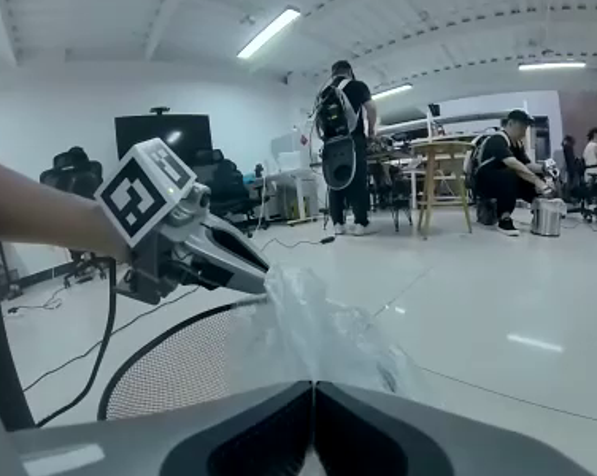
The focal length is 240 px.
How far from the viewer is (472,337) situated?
500 millimetres

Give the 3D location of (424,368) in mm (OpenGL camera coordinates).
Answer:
(277, -284, -434)

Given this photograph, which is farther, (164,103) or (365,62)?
(365,62)

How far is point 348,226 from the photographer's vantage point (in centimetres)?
222.3

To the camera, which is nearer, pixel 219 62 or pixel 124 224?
pixel 124 224

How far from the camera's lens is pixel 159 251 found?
0.21 m

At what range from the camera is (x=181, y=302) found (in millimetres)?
1043

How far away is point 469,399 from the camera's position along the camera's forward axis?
0.32 m

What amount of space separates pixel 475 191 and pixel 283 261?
204.1cm

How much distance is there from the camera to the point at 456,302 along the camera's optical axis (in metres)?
0.69

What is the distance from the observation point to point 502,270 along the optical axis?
0.90m

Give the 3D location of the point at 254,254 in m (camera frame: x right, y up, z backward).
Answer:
(-0.053, -0.020, -0.288)

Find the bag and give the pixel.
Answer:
(323, 319)

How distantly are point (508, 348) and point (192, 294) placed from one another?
1.26m

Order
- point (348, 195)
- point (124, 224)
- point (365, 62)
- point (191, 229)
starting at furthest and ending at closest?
point (365, 62)
point (348, 195)
point (191, 229)
point (124, 224)

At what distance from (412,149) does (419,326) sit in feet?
5.22

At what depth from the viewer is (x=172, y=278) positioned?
237 millimetres

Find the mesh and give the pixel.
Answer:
[169,370]

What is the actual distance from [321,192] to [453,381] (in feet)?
15.01
